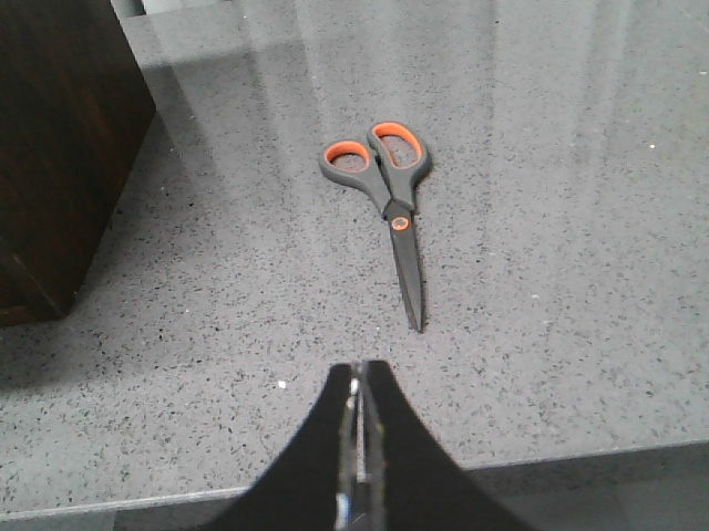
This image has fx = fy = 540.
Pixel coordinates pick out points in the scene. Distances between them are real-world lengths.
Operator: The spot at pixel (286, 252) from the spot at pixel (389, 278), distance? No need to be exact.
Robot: 0.07 m
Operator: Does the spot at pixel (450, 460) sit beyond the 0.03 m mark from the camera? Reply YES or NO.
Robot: YES
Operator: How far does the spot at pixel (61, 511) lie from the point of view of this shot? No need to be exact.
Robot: 0.25 m
